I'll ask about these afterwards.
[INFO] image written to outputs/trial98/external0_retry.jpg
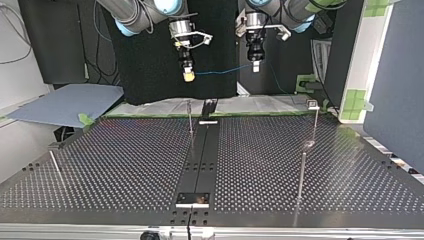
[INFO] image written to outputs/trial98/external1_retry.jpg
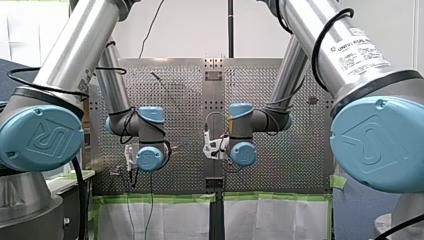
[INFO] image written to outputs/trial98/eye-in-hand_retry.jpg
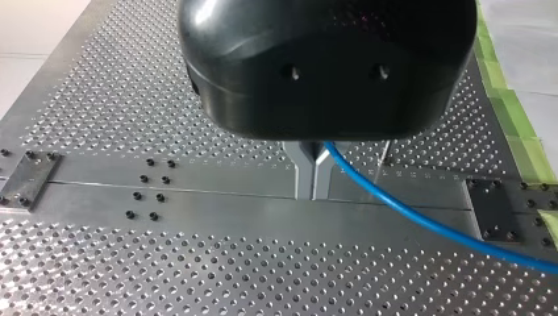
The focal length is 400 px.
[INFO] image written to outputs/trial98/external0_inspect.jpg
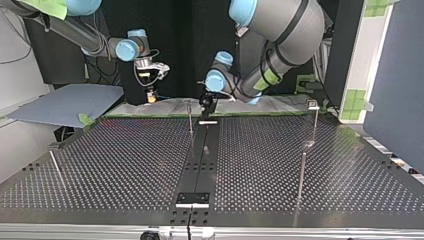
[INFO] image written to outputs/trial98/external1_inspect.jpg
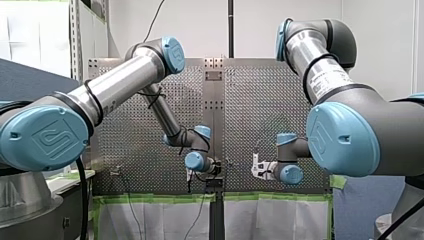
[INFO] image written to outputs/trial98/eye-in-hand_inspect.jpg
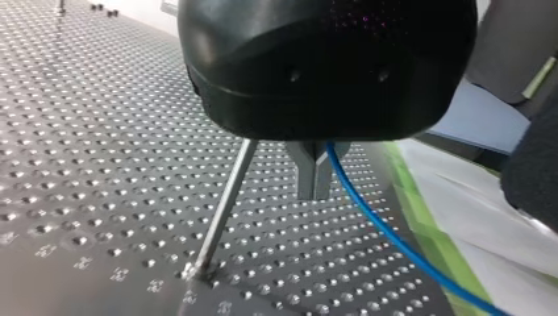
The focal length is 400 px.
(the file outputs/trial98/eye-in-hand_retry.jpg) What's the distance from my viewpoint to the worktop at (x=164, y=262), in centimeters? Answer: 47.4
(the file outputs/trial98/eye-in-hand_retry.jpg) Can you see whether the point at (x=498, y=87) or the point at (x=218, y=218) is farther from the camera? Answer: point at (x=498, y=87)
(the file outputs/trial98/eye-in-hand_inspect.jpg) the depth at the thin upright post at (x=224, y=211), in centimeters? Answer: 22.4
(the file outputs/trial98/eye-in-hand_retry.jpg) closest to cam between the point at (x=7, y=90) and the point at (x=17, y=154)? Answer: point at (x=17, y=154)
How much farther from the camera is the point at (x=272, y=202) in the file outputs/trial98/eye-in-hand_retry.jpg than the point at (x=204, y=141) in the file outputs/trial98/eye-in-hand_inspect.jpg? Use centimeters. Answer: 12.5
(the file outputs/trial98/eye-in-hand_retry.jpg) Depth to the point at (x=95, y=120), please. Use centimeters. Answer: 62.9
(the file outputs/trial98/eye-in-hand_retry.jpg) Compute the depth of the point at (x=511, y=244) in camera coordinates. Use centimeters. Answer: 49.8
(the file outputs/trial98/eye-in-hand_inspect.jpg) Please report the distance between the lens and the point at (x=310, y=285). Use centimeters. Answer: 27.0
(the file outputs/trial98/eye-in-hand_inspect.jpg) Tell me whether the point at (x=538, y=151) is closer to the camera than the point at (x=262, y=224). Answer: No.
